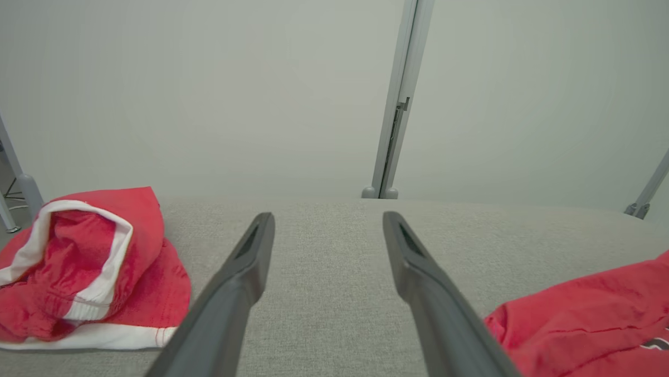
> Would you say the surface at (x=441, y=45) is behind the surface at (x=276, y=272), depth-wise, from the camera's view? (Y/N)
Y
> Which is at a greater distance from the camera, the surface at (x=51, y=361) or the surface at (x=414, y=272)?
The farther one is the surface at (x=51, y=361).
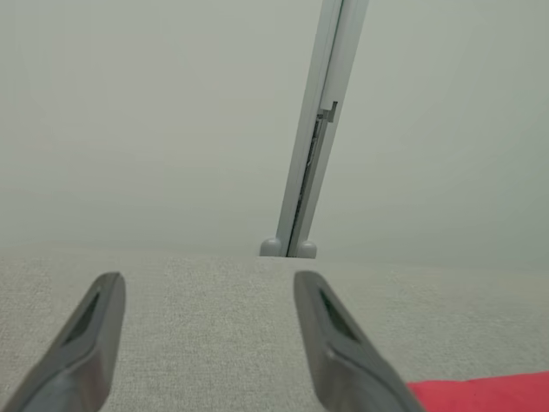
> Would you say the surface at (x=540, y=160) is behind the surface at (x=91, y=203), depth-wise, from the camera's view? (Y/N)
Y
> Which is at a greater distance from the camera, the surface at (x=78, y=46) or the surface at (x=53, y=379)?
The farther one is the surface at (x=78, y=46).
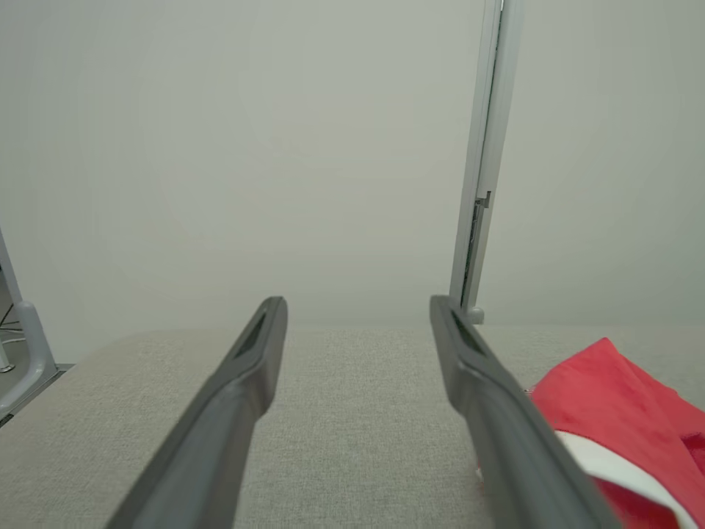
> Would you say the surface at (x=323, y=317) is behind the surface at (x=554, y=375), depth-wise, from the camera's view? (Y/N)
Y
